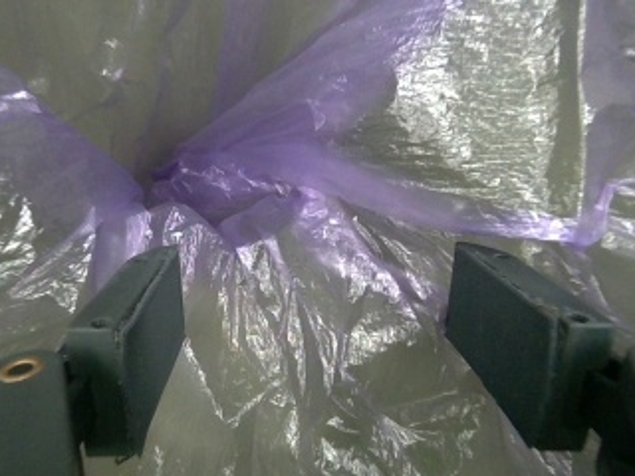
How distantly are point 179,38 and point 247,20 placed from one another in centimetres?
2.3

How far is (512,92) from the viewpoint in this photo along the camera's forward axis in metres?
0.098

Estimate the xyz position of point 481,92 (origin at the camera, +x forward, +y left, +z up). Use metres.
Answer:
(0.101, -0.037, 0.033)

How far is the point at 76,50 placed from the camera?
12.2cm

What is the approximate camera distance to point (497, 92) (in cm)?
9.9

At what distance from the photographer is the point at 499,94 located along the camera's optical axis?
0.099 m

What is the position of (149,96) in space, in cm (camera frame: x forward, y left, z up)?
(14.5, 5.8, 4.9)

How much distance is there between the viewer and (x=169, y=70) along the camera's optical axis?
0.469ft

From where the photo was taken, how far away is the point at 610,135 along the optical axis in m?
0.092

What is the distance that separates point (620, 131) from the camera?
3.61 inches

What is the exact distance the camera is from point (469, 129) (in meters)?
0.101

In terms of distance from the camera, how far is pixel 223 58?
0.484 ft

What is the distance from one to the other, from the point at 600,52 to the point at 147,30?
4.68 inches

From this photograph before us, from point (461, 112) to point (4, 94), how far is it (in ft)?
0.338

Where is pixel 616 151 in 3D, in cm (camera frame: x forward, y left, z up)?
(9.2, -6.0, 1.7)
